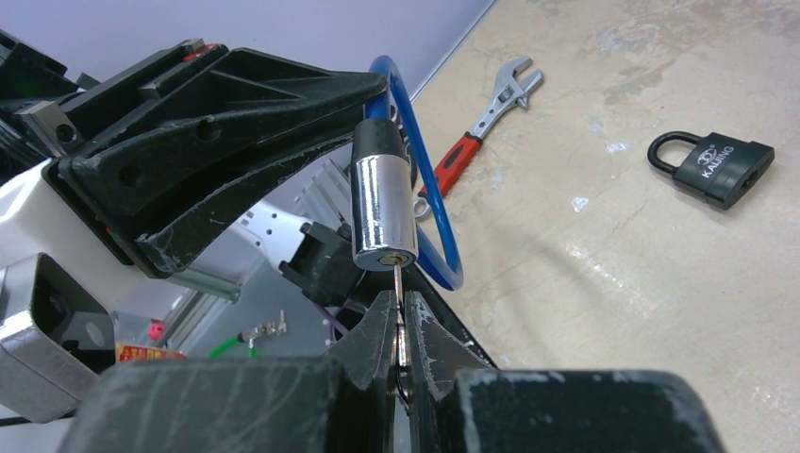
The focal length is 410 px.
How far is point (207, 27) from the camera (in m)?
0.529
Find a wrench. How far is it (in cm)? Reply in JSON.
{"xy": [512, 92], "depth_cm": 52.5}
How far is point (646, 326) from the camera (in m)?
0.351
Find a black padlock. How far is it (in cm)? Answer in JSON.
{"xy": [725, 162], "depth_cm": 33.7}
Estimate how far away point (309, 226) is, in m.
0.432
